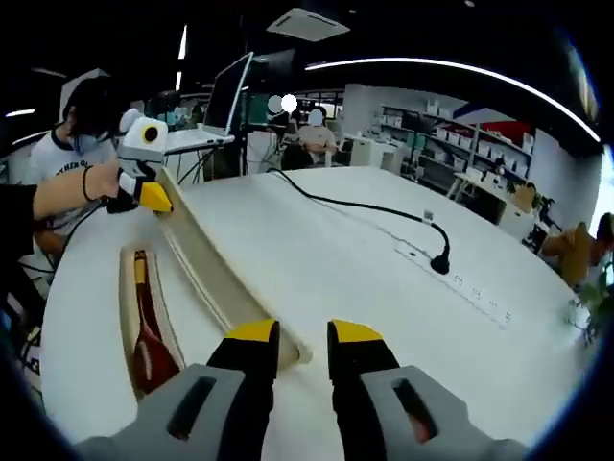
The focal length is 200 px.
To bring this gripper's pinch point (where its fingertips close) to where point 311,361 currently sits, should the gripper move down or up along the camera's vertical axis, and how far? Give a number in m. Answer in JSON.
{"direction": "down", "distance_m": 0.060}

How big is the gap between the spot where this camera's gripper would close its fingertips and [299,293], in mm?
96

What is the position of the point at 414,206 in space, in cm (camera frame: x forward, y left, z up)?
(52.2, -32.2, 6.5)

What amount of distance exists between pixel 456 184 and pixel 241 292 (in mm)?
2951

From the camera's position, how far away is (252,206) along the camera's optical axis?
399mm

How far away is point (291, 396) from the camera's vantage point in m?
0.119

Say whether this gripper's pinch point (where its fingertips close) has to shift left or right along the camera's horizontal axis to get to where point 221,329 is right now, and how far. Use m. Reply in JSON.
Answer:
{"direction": "left", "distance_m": 0.089}

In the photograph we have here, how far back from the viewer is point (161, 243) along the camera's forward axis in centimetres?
25.8

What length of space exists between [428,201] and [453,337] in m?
0.543

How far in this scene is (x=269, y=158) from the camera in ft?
6.735

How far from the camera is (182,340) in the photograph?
0.142 metres

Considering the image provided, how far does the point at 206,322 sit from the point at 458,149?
189.38 inches

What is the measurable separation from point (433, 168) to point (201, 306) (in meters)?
4.703

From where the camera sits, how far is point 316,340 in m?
0.169

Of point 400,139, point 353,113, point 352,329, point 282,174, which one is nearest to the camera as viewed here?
point 352,329

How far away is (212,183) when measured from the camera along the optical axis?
1.628 ft

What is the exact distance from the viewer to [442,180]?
3.485 metres

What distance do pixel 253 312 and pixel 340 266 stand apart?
0.520 feet

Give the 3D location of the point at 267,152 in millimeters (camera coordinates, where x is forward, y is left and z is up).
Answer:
(1999, 382, 808)

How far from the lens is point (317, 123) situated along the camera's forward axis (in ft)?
7.688

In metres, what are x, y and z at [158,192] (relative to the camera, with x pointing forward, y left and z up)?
(0.176, 0.157, 0.040)

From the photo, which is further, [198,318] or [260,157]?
[260,157]

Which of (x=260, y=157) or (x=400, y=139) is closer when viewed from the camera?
(x=260, y=157)

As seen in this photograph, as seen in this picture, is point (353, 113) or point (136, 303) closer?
point (136, 303)

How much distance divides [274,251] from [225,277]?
0.134 metres

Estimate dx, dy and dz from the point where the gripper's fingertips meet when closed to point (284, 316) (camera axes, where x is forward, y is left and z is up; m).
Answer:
(0.063, 0.031, -0.032)

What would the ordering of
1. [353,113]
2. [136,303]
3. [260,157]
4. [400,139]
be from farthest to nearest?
[353,113] > [400,139] > [260,157] > [136,303]
